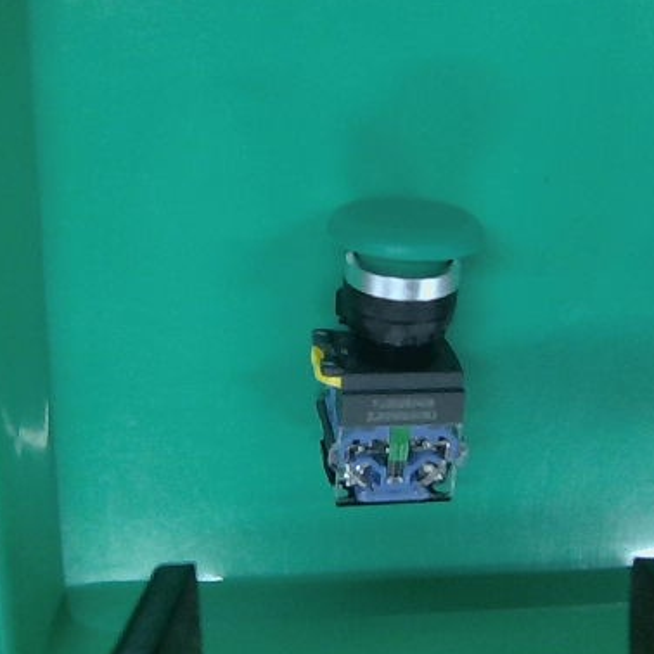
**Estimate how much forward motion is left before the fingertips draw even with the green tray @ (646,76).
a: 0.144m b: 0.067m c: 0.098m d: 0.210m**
b

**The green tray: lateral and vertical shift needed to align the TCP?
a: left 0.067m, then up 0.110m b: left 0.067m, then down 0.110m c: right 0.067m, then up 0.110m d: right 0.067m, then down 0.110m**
c

